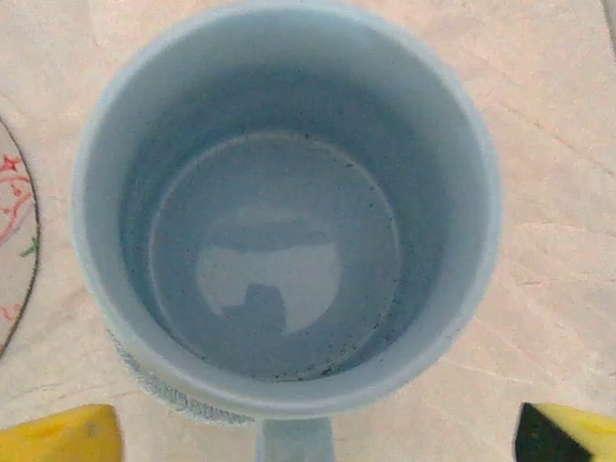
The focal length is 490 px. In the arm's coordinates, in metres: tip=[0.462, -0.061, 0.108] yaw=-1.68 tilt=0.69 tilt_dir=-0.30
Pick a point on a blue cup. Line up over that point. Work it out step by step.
Blue cup: pixel (281, 233)
Where the gripper would land: (319, 429)
Error right in the image: about -0.001 m
Error up in the image: about 0.060 m
Image right, in the arm's axes = (cos(yaw), sin(yaw)) = (cos(-1.68), sin(-1.68)) = (-0.109, -0.994)
Image up, in the arm's axes = (-sin(yaw), cos(yaw)) = (0.994, -0.109)
Move = error right * image right + error up * image up = -0.001 * (-0.109, -0.994) + 0.060 * (0.994, -0.109) = (0.060, -0.006) m
Target = tip + move = (0.462, -0.061) + (0.060, -0.006) = (0.522, -0.067) m
Length of the move = sqrt(0.060^2 + (-0.006)^2) = 0.060 m
Already lined up (within 0.02 m)? 0.060 >= 0.02, so no
